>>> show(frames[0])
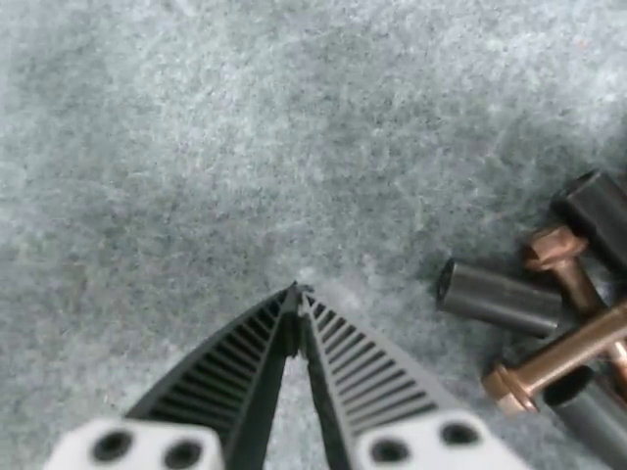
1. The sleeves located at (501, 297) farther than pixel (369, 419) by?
2.3 inches
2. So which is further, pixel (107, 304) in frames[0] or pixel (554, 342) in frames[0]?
pixel (107, 304) in frames[0]
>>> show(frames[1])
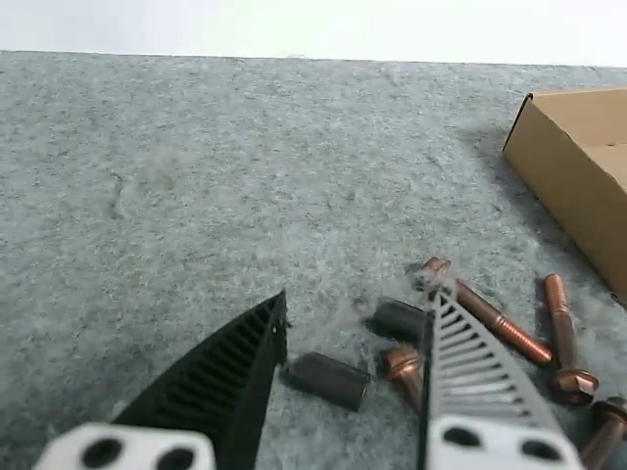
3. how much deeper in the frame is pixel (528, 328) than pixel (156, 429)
5.9 inches
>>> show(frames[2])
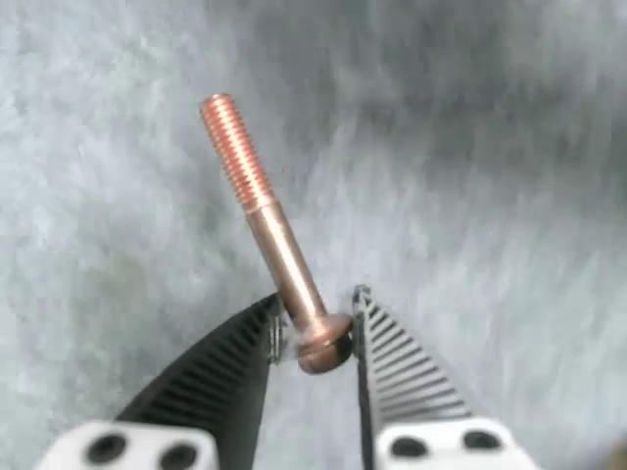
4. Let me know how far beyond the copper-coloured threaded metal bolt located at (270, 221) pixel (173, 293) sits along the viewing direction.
3.1 inches
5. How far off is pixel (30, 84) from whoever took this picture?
7.0 inches
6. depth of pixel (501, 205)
6.5 inches
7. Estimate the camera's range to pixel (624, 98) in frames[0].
6.2 inches
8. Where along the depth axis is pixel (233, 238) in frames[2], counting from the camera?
7.3 inches
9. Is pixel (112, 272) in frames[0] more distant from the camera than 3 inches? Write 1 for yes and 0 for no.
1
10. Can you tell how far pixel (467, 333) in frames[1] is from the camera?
4.1 inches
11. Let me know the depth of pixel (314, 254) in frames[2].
7.2 inches
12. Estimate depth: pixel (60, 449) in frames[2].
2.7 inches
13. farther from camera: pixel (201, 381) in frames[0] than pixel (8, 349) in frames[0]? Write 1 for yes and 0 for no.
0
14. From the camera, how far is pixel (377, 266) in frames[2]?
7.1 inches
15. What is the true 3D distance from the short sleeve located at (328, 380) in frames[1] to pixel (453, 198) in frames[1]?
6.4 inches
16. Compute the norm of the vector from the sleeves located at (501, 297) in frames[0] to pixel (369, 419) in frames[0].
3.1 inches
